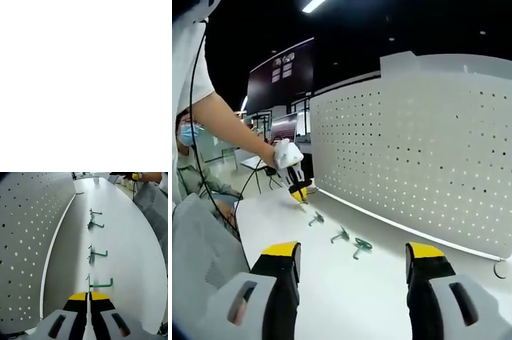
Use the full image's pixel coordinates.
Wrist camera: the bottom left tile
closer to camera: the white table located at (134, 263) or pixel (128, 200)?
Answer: white table located at (134, 263)
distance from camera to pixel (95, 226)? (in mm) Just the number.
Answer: 211
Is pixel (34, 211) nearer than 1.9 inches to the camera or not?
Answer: No.
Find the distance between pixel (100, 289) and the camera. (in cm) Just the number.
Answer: 14
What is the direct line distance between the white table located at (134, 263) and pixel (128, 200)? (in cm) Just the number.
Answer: 39
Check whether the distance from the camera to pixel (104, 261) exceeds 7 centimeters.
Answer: Yes.
